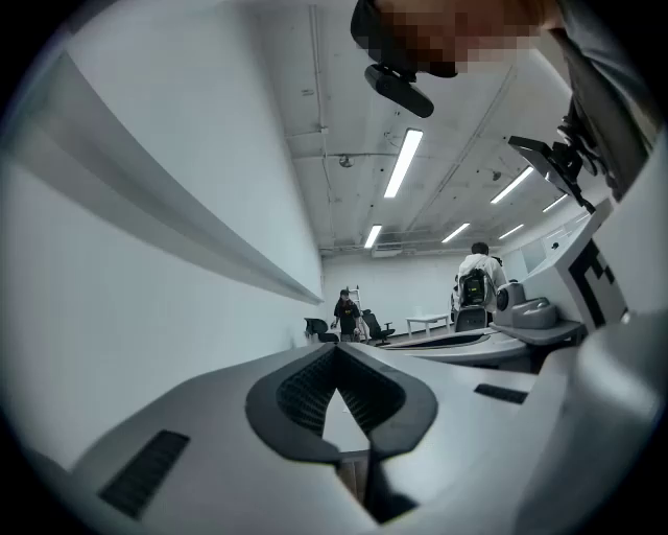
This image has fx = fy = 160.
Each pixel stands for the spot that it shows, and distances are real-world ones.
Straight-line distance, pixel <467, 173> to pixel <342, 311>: 12.9 ft.
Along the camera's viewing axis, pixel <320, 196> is 9.4 ft out.
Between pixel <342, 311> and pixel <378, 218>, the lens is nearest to pixel <342, 311>.
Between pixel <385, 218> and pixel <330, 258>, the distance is 7.3 ft.
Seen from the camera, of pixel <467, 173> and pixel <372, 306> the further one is pixel <372, 306>.
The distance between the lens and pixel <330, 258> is 17.2 ft.
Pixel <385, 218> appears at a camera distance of 12.8 ft.
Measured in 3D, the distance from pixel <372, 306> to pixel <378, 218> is 8.9 ft.
